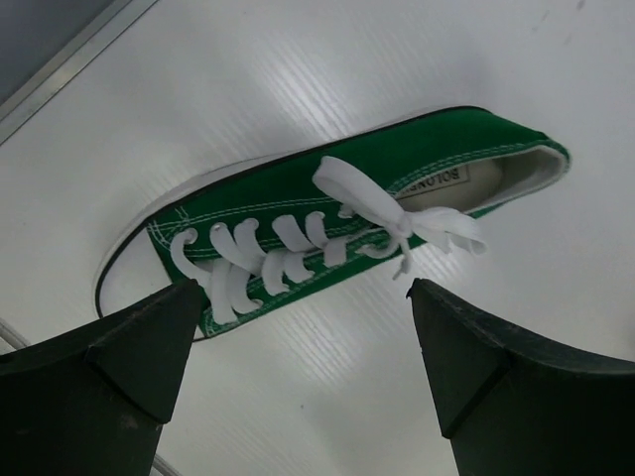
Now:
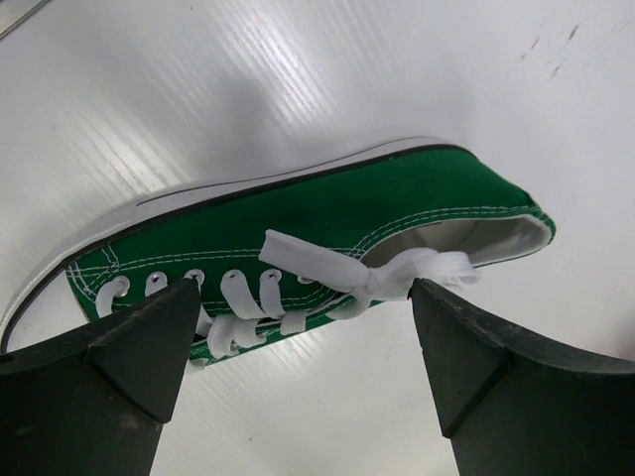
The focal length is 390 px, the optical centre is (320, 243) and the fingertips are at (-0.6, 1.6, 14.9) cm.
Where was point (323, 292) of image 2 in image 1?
[361, 222]
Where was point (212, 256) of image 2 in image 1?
[265, 207]
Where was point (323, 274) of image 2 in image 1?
[362, 205]
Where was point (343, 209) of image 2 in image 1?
[375, 160]
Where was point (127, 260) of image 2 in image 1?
[195, 215]
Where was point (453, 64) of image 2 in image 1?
[470, 43]
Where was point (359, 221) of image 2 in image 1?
[390, 170]
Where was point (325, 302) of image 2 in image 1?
[363, 230]
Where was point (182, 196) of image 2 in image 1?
[241, 166]
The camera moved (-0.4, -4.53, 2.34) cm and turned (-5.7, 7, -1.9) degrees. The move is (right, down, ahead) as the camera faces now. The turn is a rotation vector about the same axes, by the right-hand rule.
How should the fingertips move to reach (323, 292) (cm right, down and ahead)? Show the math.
Match in image 1: (361, 222)
Lens distortion: small
Without the rotation = (361, 222) rotated by (5.7, -7, 1.9) degrees = (315, 184)
Parallax in y = 184 - 292 = -108 px
Pixels from centre = 184 - 243 = -59 px
Depth = (focal length · move down - pixels from centre · move ahead) / parallax = (390 · (-4.53) - (-59) · 2.34) / (-108) = (-1766.7 - (-138.06)) / (-108) = -1628.64 / (-108) = 15.1 cm
Right of the camera = (x - centre x) · depth / focal length = (323 - 320) · 15.1 / 390 = 0.1 cm
Down from the camera = (y - centre y) · depth / focal length = (292 - 243) · 15.1 / 390 = 1.9 cm
Offset = (right, down, depth) - fingertips = (0.1, 1.9, 15.1) - (-0.6, 1.6, 14.9) = (0.7, 0.3, 0.2) cm
Between the fingers? yes
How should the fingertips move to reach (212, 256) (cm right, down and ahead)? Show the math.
Match in image 1: (265, 207)
Lens distortion: small
Without the rotation = (265, 207) rotated by (5.7, -7, 1.9) degrees = (216, 163)
Parallax in y = 163 - 256 = -93 px
Pixels from centre = 163 - 243 = -80 px
Depth = (focal length · move down - pixels from centre · move ahead) / parallax = (390 · (-4.53) - (-80) · 2.34) / (-93) = (-1766.7 - (-187.2)) / (-93) = -1579.5 / (-93) = 17.0 cm
Right of the camera = (x - centre x) · depth / focal length = (212 - 320) · 17.0 / 390 = -4.7 cm
Down from the camera = (y - centre y) · depth / focal length = (256 - 243) · 17.0 / 390 = 0.6 cm
Offset = (right, down, depth) - fingertips = (-4.7, 0.6, 17.0) - (-0.6, 1.6, 14.9) = (-4.1, -1.0, 2.1) cm
Between the fingers? no
